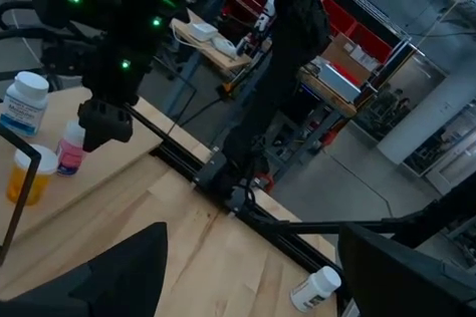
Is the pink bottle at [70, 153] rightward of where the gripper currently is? No.
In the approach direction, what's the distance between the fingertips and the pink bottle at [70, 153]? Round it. Approx. 13 inches.
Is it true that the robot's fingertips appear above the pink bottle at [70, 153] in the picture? No.
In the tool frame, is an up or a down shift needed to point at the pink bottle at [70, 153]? Down.
